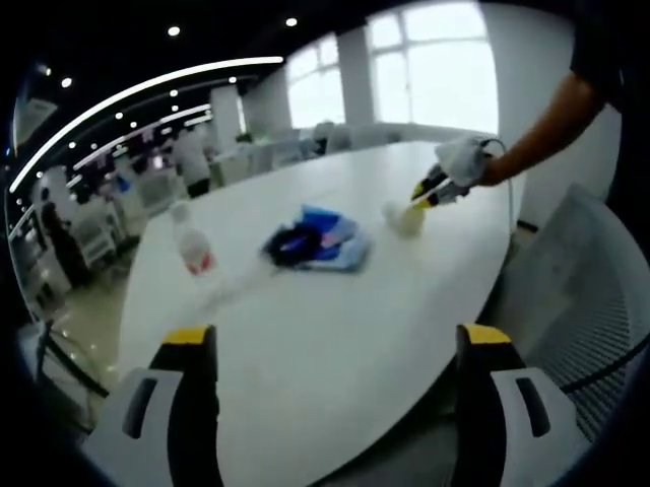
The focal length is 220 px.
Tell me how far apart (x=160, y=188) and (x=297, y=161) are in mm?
1774

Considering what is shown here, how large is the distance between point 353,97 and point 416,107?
108.8 centimetres

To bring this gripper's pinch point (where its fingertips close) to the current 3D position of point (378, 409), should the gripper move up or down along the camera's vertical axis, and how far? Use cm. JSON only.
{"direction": "down", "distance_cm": 12.7}

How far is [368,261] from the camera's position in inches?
15.37

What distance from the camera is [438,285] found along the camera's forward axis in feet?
1.026

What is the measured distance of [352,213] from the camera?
0.575 m

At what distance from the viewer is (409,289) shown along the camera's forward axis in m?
0.317

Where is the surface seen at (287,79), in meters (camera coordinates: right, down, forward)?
(-1.013, -3.547, 3.795)

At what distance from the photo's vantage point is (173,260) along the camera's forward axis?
0.452 meters

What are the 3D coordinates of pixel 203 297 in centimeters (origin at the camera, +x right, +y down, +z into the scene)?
(-23.9, 11.0, 33.6)

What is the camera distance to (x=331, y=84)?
10.162 ft

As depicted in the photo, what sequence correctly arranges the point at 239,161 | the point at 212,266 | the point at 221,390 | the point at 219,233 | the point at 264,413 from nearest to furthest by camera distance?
the point at 264,413, the point at 221,390, the point at 212,266, the point at 219,233, the point at 239,161

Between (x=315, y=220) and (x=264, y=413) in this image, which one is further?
(x=315, y=220)

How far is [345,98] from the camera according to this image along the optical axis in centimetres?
294.4

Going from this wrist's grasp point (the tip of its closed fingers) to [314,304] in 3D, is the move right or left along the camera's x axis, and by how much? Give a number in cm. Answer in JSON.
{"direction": "left", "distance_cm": 2.6}

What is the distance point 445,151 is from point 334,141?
228.4 centimetres

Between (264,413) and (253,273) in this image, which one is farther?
(253,273)

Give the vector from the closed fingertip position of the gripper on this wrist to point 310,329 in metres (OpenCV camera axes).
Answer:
(-0.029, 0.073, 0.150)

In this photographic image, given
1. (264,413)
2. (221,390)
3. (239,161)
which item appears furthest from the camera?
(239,161)

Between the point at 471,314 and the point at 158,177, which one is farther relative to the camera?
the point at 158,177

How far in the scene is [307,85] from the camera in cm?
349.5

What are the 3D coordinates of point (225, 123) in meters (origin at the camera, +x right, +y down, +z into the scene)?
(-2.811, -3.016, 4.568)

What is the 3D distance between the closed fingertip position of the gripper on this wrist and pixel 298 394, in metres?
0.145

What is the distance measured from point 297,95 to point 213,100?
2.403 metres

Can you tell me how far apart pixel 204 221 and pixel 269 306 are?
0.504m

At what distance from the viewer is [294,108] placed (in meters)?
4.061

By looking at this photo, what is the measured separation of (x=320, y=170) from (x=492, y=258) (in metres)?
0.864
